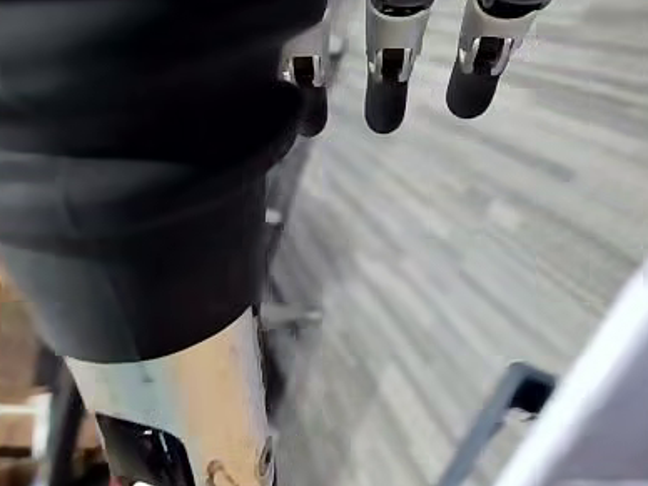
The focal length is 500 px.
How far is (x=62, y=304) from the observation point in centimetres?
6.8

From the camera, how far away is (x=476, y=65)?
0.486ft

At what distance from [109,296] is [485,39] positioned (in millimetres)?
117

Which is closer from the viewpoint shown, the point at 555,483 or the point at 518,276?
the point at 555,483

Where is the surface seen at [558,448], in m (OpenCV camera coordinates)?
(0.104, 0.091, 0.230)

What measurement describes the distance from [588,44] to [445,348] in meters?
0.65

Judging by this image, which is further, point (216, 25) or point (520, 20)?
point (520, 20)

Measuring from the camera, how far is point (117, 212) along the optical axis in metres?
0.06

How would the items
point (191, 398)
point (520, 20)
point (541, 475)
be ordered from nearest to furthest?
point (191, 398) < point (520, 20) < point (541, 475)

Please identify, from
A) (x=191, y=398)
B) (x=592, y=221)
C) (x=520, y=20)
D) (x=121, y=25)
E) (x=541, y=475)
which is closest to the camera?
(x=121, y=25)

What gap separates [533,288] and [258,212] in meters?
0.94

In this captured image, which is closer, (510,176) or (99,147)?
(99,147)

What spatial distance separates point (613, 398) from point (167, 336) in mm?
205

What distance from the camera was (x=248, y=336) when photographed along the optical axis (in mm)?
90

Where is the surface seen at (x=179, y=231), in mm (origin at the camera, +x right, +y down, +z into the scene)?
(-18, -2, 64)

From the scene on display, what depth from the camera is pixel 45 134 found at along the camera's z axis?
5.4 centimetres

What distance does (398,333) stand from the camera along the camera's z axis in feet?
4.34

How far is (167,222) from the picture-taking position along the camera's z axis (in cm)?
6.2

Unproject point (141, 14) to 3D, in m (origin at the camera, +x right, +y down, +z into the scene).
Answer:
(-0.017, -0.022, 0.048)

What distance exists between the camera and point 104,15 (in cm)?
4.7

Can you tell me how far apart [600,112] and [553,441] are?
77.8 cm

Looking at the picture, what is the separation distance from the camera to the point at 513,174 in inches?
39.65

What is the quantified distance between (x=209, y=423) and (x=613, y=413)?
0.637 ft
